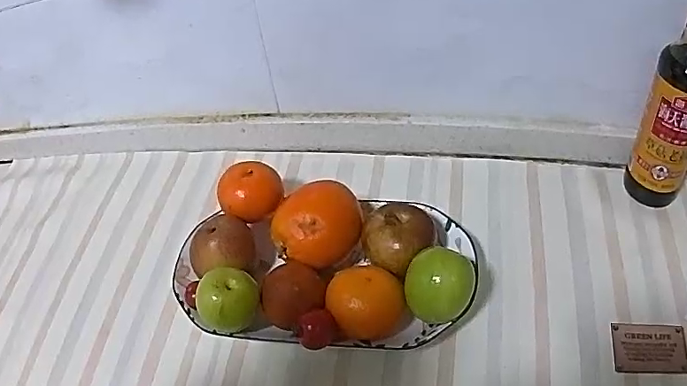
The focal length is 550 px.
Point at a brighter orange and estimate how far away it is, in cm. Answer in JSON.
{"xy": [362, 296], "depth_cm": 42.5}
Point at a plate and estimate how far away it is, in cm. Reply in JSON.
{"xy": [416, 332], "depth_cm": 45.0}
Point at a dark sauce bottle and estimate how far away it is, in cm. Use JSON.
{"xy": [686, 73], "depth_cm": 41.3}
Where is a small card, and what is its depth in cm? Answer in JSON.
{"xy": [642, 348], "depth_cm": 43.9}
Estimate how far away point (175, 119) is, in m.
0.60
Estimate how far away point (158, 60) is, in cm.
54.1
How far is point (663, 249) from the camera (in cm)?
50.2
